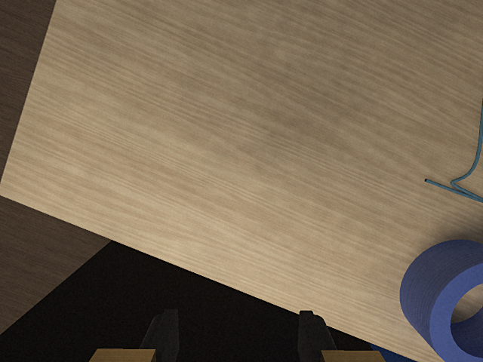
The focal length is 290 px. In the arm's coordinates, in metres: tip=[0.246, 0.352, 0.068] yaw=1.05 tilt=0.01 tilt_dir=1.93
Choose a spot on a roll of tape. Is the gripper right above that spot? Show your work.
Roll of tape: at (439, 296)
Where the gripper would land: (238, 232)
Error right in the image ≈ 0.174 m
Error up in the image ≈ -0.041 m
Image right, in the arm's axes = (cos(yaw), sin(yaw)) = (cos(1.05), sin(1.05)) = (0.498, 0.867)
Image up, in the arm's axes = (-sin(yaw), cos(yaw)) = (-0.867, 0.498)
Move = error right × image right + error up × image up = 0.174 × (0.498, 0.867) + (-0.041) × (-0.867, 0.498) = (0.122, 0.130) m
Goal = tip + move = (0.246, 0.352) + (0.122, 0.130) = (0.368, 0.482) m
Length of the move = √(0.122² + 0.130²) = 0.178 m
Lined up (within 0.02 m)? 0.178 ≥ 0.02, so no
